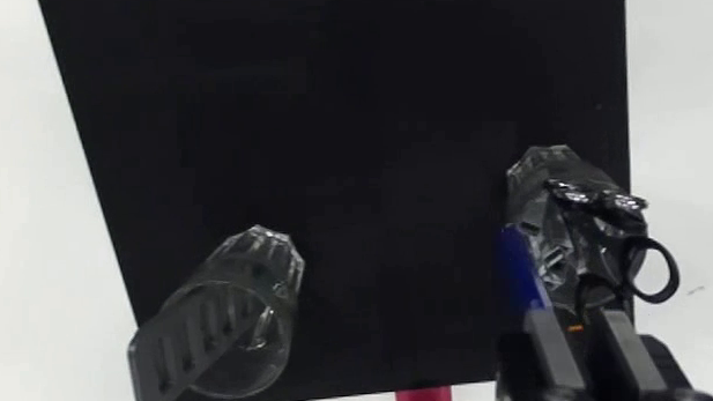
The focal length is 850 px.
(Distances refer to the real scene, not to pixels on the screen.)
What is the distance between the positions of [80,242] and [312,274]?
166mm

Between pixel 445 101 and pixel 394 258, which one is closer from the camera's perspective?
pixel 445 101

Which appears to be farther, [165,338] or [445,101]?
[445,101]

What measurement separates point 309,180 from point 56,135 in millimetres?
172

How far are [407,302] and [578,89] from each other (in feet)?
0.63

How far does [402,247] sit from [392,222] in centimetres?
2.0

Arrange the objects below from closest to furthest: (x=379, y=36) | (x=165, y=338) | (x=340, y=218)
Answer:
(x=165, y=338) → (x=379, y=36) → (x=340, y=218)

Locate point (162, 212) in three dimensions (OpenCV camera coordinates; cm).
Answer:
(-13.4, 0.9, 60.4)

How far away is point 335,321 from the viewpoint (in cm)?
61.8

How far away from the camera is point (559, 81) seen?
55.0cm

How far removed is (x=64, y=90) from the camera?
22.99 inches

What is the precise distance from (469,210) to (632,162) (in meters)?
0.12

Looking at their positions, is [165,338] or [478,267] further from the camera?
[478,267]

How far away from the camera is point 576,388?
4.98 inches

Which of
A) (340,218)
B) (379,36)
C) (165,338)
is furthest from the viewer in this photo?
(340,218)

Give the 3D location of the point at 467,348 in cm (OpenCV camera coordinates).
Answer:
(8.3, 11.1, 61.6)

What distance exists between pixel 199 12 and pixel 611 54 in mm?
266

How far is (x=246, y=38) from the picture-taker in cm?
55.9

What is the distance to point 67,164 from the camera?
0.60 metres

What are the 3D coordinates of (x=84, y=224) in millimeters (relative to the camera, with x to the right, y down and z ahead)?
(-190, 18, 615)

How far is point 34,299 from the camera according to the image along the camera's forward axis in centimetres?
63.9

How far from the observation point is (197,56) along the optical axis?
1.859 feet

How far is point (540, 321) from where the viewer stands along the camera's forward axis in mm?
158
